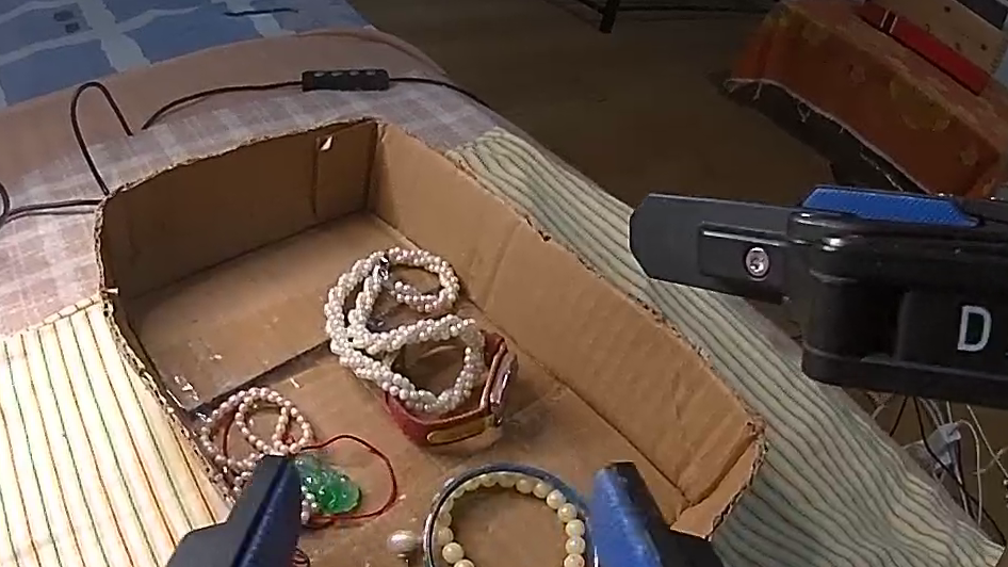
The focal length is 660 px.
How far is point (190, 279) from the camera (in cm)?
31.5
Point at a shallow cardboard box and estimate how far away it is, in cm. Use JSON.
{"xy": [224, 256], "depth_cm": 32.7}
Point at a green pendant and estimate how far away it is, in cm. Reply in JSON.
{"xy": [330, 487], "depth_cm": 24.7}
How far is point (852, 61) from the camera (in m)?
1.228
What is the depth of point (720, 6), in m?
2.208
